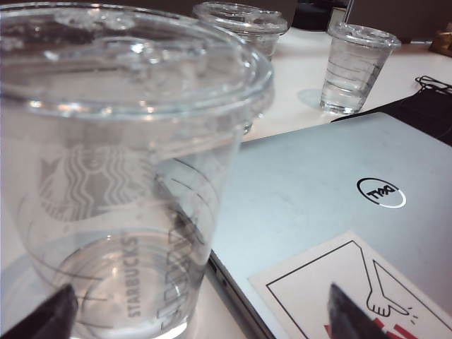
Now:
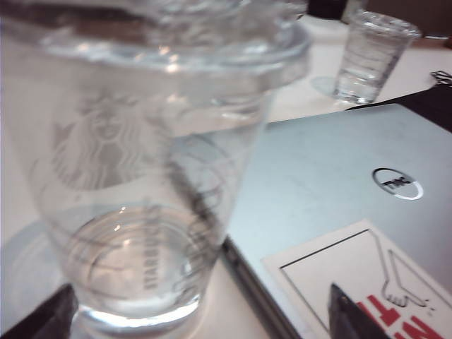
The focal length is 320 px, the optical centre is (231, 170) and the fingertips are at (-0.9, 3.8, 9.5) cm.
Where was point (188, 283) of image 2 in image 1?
[173, 308]
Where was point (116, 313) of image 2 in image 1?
out of view
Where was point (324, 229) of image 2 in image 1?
[309, 243]
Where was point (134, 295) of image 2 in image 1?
[118, 323]
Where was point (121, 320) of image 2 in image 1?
out of view
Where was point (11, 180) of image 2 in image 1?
out of view
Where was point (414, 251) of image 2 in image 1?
[397, 260]
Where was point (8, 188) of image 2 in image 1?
out of view
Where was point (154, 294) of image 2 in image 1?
[139, 321]
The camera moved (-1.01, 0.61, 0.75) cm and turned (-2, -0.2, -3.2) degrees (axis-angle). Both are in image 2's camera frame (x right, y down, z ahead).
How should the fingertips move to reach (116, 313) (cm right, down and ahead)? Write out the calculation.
In image 1: out of view, so can't triangulate
Depth ≈ 12.3 cm
Right of the camera = (x − centre x) × depth ÷ focal length = (116 − 231) × 12.3 ÷ 320 = -4.4 cm
Down from the camera = (y − centre y) × depth ÷ focal length = (313 − 170) × 12.3 ÷ 320 = 5.5 cm
From the fingertips = (right, down, depth) − fingertips = (-4.4, 5.5, 12.3) − (-0.9, 3.8, 9.5) = (-3.5, 1.7, 2.8) cm
Between the fingers? no
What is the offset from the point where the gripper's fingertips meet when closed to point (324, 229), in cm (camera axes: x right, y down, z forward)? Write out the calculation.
In image 1: (309, 243)
Lens distortion: small
Without the rotation = (309, 243) rotated by (2, 0.2, 3.2) degrees = (306, 236)
Parallax in x = 306 − 324 = -18 px
Pixels from centre = 306 − 231 = 75 px
Depth = (focal length × move right − pixels from centre × move ahead) ÷ parallax = (320 × (-1.01) − 75 × 0.75) ÷ (-18) = (-323.2 − 56.25) ÷ (-18) = -379.45 ÷ (-18) = 21.1 cm
Right of the camera = (x − centre x) × depth ÷ focal length = (324 − 231) × 21.1 ÷ 320 = 6.1 cm
Down from the camera = (y − centre y) × depth ÷ focal length = (229 − 170) × 21.1 ÷ 320 = 3.9 cm
From the fingertips = (right, down, depth) − fingertips = (6.1, 3.9, 21.1) − (-0.9, 3.8, 9.5) = (7.0, 0.1, 11.6) cm
Between the fingers? no
